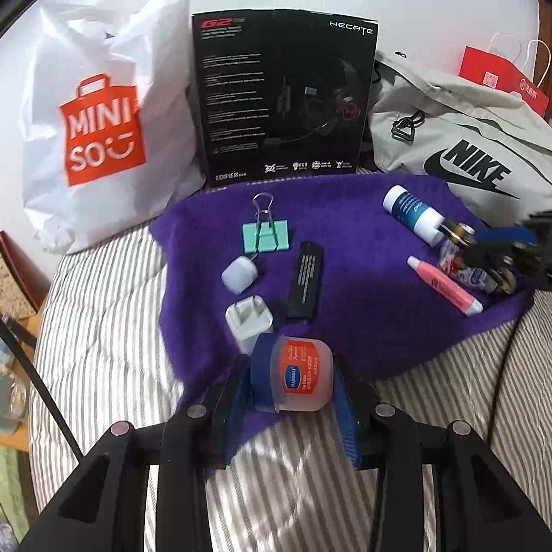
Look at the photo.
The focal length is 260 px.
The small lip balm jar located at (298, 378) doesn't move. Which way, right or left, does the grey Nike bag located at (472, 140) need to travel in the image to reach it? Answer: left
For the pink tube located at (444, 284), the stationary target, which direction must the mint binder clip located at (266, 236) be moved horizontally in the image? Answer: right
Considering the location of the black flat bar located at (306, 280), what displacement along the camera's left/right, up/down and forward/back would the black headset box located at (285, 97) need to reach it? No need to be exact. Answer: right by 0.02 m, down by 0.21 m, back by 0.03 m
